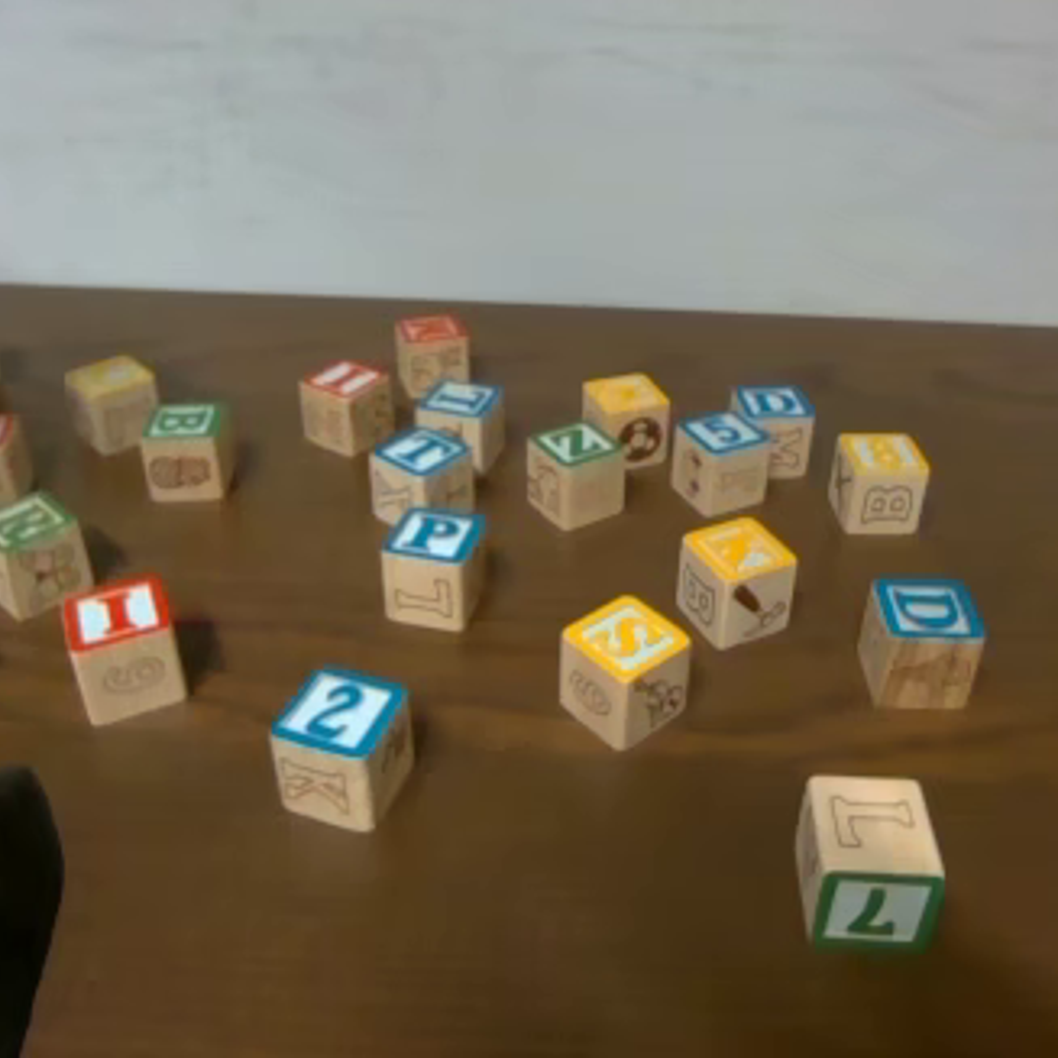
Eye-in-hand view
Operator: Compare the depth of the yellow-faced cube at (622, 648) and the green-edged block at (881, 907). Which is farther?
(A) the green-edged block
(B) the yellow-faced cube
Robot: B
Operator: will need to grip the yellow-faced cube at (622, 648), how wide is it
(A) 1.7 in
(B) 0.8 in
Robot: A
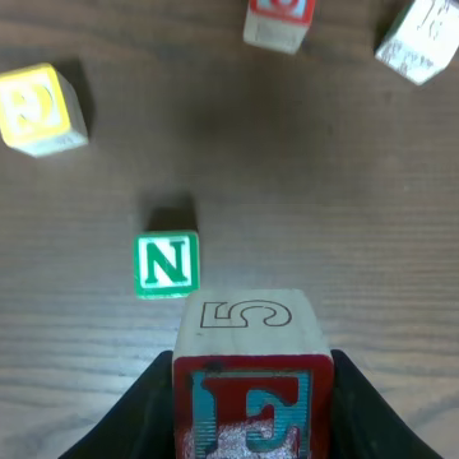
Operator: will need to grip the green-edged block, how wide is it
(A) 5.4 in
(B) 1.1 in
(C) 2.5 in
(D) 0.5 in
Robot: B
